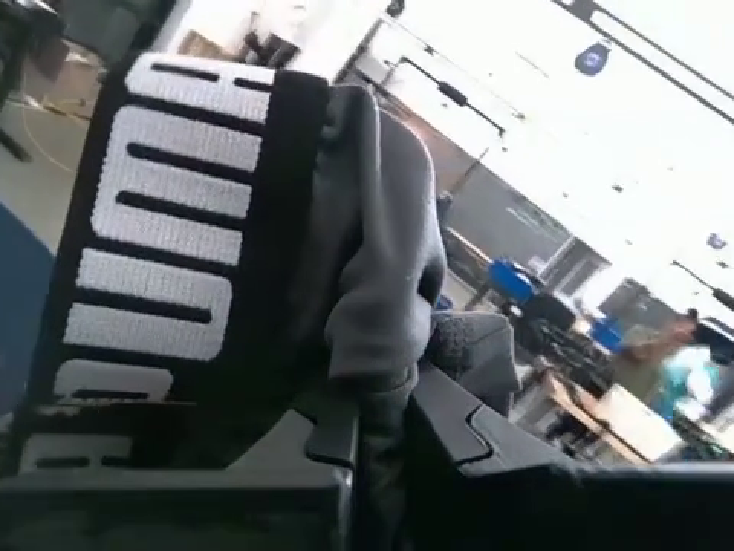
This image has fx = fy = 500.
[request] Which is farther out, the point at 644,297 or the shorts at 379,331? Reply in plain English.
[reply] Out of the point at 644,297 and the shorts at 379,331, the one further from the camera is the point at 644,297.
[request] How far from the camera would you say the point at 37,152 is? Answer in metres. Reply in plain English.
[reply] Relative to the camera, the point at 37,152 sits at a depth of 2.96 m.
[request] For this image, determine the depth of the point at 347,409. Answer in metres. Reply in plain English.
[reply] The image puts the point at 347,409 at a depth of 0.07 m.
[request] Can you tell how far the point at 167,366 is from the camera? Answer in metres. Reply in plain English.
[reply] The z-distance from the camera to the point at 167,366 is 0.10 m.
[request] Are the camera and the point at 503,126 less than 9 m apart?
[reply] Yep
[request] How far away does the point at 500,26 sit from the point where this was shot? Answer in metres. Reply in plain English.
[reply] The point at 500,26 lies at roughly 4.63 m from the camera.
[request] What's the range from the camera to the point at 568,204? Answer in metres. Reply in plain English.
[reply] In this image, the depth of the point at 568,204 is roughly 4.76 m.
